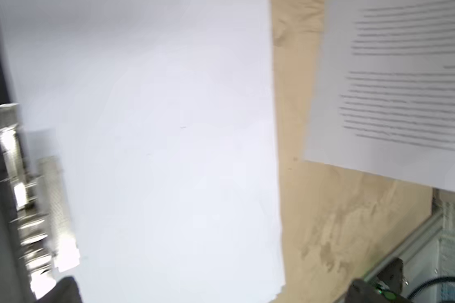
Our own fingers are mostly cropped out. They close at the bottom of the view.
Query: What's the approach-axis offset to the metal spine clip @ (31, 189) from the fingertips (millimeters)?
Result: About 83mm.
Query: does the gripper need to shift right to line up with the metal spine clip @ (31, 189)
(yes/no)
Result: No.
